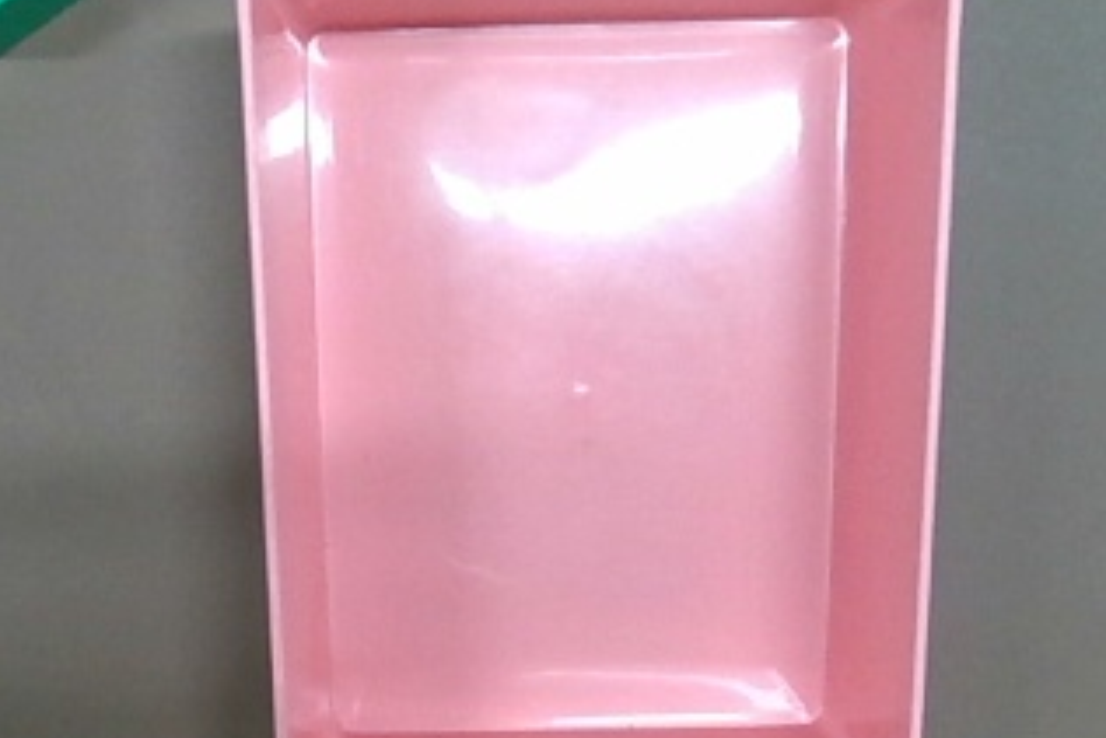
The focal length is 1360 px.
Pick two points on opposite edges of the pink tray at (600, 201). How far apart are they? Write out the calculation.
Physical size ≈ 24.3 cm
Opposite edges: (264, 395), (936, 382)
Size in the image = √((936 − 264)² + (395 − 382)²) = 672 px
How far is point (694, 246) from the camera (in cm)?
55.8
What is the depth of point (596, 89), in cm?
54.4
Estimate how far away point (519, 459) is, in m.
0.58
